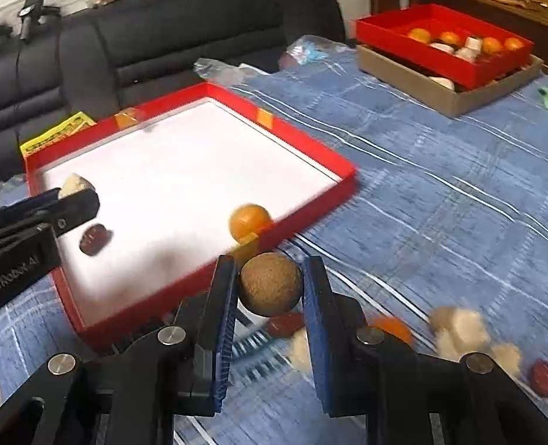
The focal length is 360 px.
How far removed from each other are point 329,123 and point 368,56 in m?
0.175

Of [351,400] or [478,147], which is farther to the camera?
[478,147]

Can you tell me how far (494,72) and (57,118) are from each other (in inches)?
47.24

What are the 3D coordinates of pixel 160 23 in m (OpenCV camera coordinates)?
(-0.385, -0.663, 1.042)

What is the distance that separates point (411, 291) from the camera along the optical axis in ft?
0.798

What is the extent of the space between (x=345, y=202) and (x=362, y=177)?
3.9 cm

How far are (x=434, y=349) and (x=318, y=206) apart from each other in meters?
0.147

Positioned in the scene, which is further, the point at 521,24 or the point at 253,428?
the point at 521,24

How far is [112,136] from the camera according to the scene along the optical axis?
0.404 metres

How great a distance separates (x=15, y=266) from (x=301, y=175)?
275mm

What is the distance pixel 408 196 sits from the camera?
12.52 inches

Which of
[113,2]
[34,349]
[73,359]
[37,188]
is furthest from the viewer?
[113,2]

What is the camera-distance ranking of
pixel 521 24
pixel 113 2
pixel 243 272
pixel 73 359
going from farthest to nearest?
pixel 113 2 > pixel 521 24 > pixel 243 272 > pixel 73 359

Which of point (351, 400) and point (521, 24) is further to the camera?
point (521, 24)

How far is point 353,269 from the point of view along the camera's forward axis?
26.2 centimetres

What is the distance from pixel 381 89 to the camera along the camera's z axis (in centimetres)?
48.1

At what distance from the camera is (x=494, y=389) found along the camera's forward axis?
0.058 m

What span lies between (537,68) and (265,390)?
654mm

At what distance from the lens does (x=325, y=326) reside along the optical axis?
0.278 feet

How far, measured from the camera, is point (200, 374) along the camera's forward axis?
2.78 inches

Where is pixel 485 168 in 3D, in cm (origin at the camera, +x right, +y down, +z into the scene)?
(22.3, -5.1, 33.1)

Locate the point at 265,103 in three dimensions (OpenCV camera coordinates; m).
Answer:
(-0.012, -0.158, 0.464)

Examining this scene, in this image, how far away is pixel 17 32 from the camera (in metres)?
0.974
